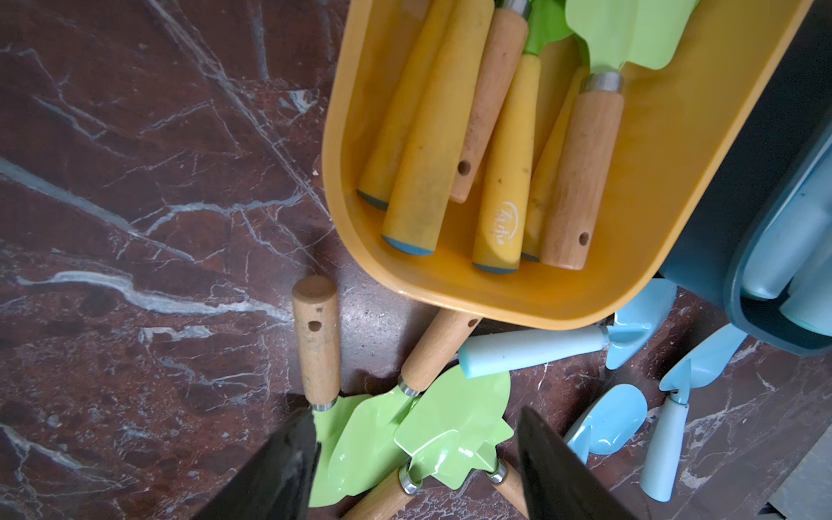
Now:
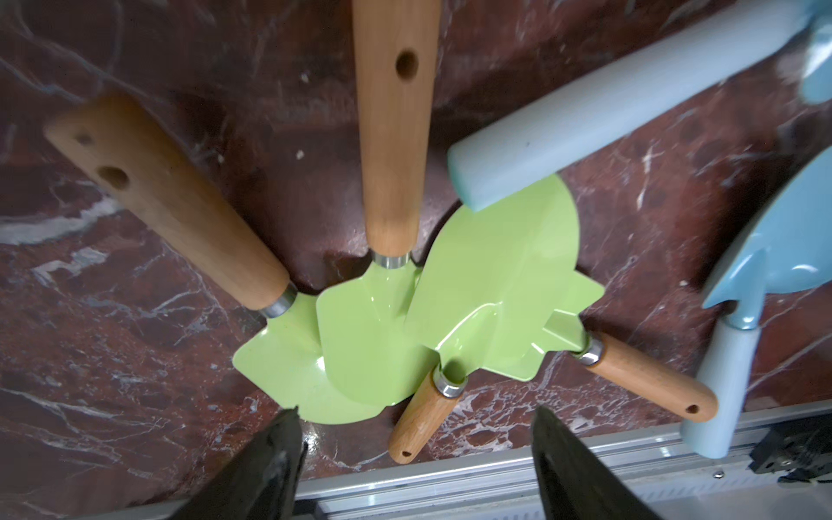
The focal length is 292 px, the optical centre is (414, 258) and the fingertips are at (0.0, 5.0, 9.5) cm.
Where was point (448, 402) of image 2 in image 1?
[407, 498]
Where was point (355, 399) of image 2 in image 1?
[329, 484]
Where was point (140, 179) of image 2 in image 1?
[324, 328]
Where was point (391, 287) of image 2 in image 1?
[398, 405]
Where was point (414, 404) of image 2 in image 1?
[376, 497]
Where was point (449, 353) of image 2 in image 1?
[416, 459]
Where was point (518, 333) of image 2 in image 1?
[460, 453]
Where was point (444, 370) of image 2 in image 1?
[409, 471]
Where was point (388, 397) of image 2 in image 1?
[354, 486]
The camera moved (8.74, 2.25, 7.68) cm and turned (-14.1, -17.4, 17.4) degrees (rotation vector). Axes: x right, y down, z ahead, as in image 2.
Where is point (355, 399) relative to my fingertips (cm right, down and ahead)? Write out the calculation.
Match in image 1: (329, 484)
Lens distortion: small
Without the rotation = (329, 484) rotated by (14.1, 17.4, -17.4) degrees = (475, 385)
Shift in x = 475 - 355 = 120 px
Pixels from centre = 475 - 414 = 61 px
Depth = (focal length * move right - pixels from centre * move ahead) / shift = (292 * 8.74 - 61 * 7.68) / 120 = (2552.08 - 468.48) / 120 = 2083.6 / 120 = 17.4 cm
Right of the camera: about -3.5 cm
Down from the camera: about 7.8 cm
From the fingertips = (right, down, depth) - fingertips = (-3.5, 7.8, 17.4) - (0.0, 5.0, 9.5) = (-3.5, 2.8, 7.9) cm
Would the fingertips close on that exact spot? no
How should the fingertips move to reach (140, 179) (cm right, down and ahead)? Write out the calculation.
Match in image 1: (324, 328)
Lens distortion: small
Without the rotation = (324, 328) rotated by (14.1, 17.4, -17.4) degrees = (428, 263)
Shift in x = 428 - 140 = 288 px
Pixels from centre = 428 - 414 = 14 px
Depth = (focal length * move right - pixels from centre * move ahead) / shift = (292 * 8.74 - 14 * 7.68) / 288 = (2552.08 - 107.52) / 288 = 2444.56 / 288 = 8.5 cm
Right of the camera = (x - centre x) * depth / focal length = (140 - 414) * 8.5 / 292 = -8.0 cm
Down from the camera = (y - centre y) * depth / focal length = (179 - 258) * 8.5 / 292 = -2.3 cm
From the fingertips = (right, down, depth) - fingertips = (-8.0, -2.3, 8.5) - (0.0, 5.0, 9.5) = (-8.0, -7.3, -1.0) cm
Would the fingertips close on that exact spot? no
